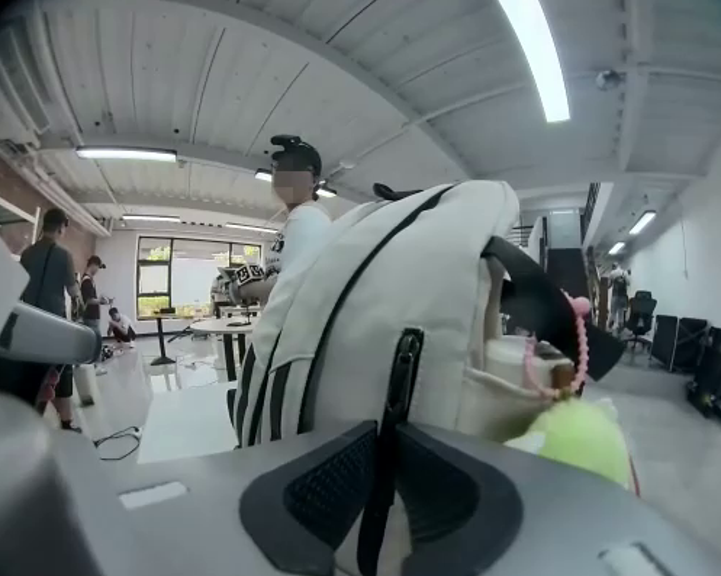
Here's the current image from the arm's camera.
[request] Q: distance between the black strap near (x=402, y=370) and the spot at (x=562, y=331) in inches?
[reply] 3.5
